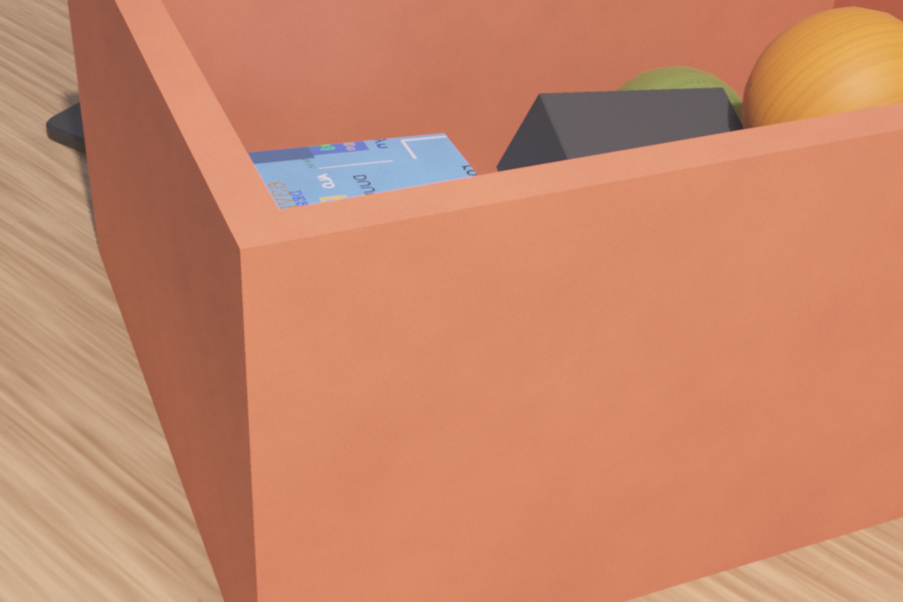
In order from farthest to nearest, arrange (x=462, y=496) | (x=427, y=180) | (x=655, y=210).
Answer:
1. (x=427, y=180)
2. (x=462, y=496)
3. (x=655, y=210)

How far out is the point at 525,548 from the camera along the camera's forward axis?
0.412 meters

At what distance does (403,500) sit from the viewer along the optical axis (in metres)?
0.377

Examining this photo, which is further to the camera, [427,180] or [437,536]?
[427,180]

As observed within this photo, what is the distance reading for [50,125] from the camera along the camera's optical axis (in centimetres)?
66.8

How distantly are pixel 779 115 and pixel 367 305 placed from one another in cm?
21.8

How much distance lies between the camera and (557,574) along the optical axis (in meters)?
0.426

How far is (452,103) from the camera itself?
609 mm

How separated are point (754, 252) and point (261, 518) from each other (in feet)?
0.507

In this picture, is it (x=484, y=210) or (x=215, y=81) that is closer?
(x=484, y=210)

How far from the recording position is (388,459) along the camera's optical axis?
0.365 metres

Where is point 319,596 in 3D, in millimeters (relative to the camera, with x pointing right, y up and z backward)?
(-38, -85, -387)

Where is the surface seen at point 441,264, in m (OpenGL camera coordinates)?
(-0.003, 0.009, -0.332)

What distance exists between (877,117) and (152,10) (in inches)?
8.49

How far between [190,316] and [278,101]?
20.2cm

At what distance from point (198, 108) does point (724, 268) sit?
5.95 inches

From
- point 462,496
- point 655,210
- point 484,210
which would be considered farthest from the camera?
point 462,496

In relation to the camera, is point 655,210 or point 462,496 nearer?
point 655,210

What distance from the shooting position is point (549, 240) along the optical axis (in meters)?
0.342

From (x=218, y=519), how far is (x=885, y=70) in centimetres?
27.5

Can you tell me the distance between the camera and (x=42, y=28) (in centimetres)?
77.4

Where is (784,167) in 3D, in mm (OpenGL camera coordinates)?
(90, 36, -360)

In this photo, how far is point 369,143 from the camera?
1.841 feet
